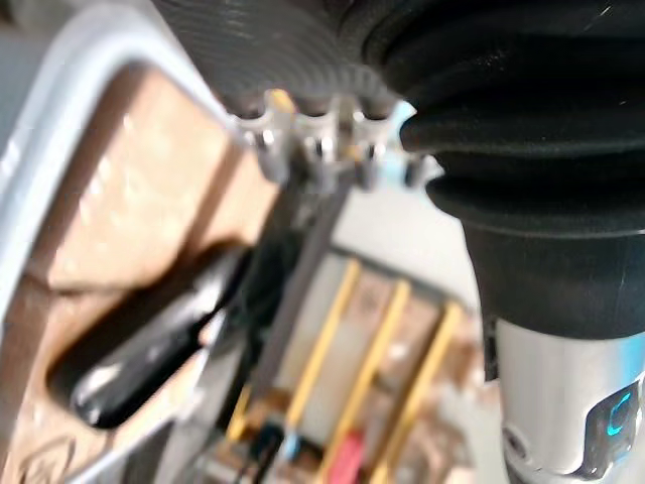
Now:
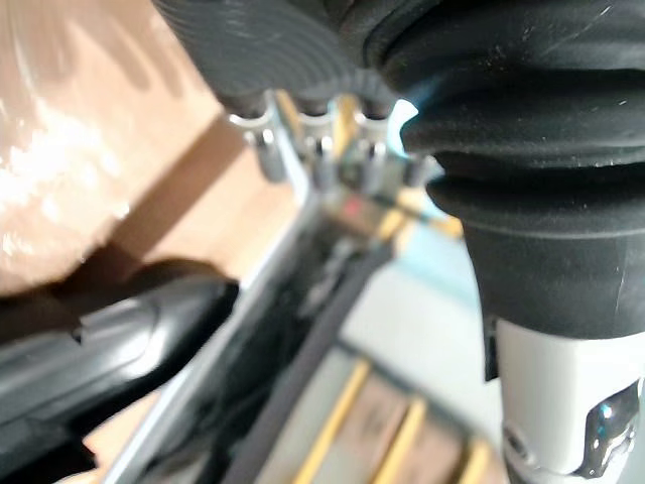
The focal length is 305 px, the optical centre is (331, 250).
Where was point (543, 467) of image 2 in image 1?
on the gripper
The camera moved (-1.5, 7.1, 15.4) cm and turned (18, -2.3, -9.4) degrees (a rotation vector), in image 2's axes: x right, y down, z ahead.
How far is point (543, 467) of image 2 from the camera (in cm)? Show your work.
Same point in image 1: it moves with the camera, so can't triangulate
Estimated depth ≈ 7.4 cm
